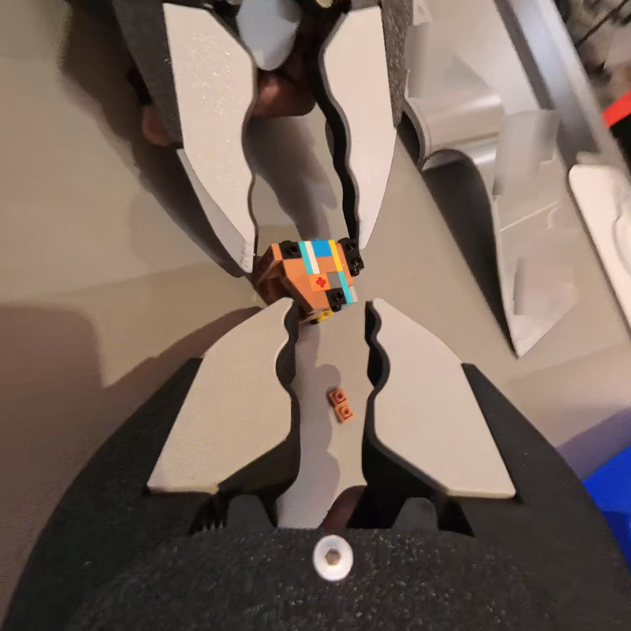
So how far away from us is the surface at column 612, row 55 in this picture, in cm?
~295.6 cm
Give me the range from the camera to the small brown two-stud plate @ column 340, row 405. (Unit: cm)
~17.2 cm
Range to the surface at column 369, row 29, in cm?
~12.8 cm
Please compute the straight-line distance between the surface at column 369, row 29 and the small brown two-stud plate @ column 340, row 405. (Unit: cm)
~16.1 cm
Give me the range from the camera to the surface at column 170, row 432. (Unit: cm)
~7.4 cm
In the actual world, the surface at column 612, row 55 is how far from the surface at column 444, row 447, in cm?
~461.2 cm
